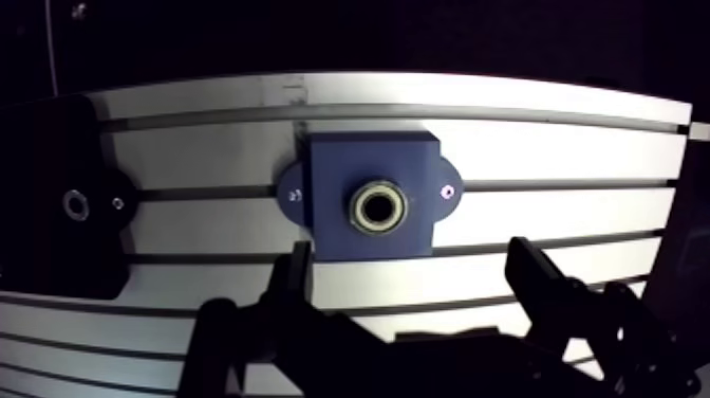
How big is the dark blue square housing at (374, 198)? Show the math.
True size: about 7.7 cm
Edges: (373, 133), (376, 258)
Size in pixels = sqrt((376 - 373)^2 + (258 - 133)^2) = 125 px
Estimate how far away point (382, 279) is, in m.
0.291
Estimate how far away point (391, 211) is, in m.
0.233
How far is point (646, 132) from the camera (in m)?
0.254
